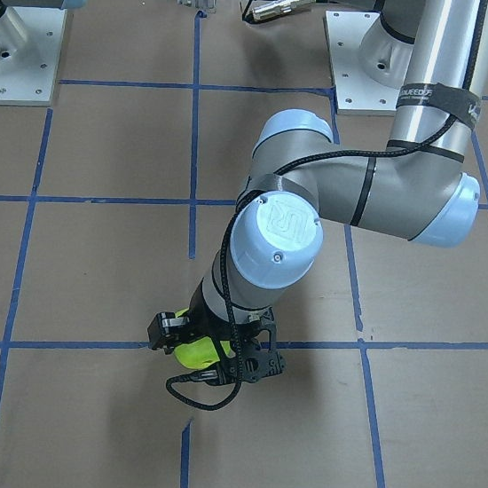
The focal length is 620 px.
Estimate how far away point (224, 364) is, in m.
0.63
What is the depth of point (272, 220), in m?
0.53
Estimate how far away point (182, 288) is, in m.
0.90
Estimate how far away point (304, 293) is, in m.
0.90
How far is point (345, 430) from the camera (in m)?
0.80
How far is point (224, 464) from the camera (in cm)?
77.5
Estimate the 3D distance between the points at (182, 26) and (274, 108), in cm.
25.3
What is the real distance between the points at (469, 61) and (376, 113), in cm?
51.7
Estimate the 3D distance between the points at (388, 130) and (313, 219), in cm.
58.6
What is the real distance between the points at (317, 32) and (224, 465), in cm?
80.8
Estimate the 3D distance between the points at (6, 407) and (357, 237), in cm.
55.2
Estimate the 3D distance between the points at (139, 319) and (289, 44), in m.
0.60
